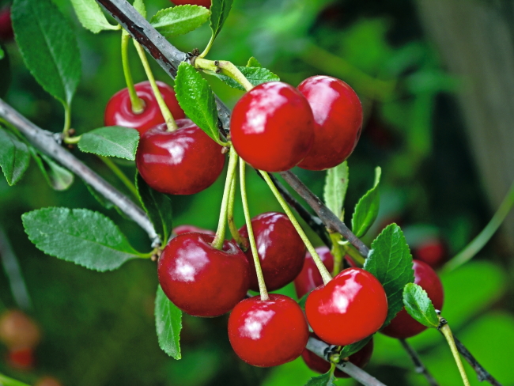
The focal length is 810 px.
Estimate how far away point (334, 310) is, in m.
0.17
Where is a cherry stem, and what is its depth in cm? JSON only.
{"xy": [250, 232], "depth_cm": 18.3}
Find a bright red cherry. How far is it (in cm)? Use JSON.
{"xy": [331, 121], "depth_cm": 17.6}
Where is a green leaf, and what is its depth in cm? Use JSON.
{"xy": [78, 237], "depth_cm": 21.5}
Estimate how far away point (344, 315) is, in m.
0.17
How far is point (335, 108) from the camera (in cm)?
17.6
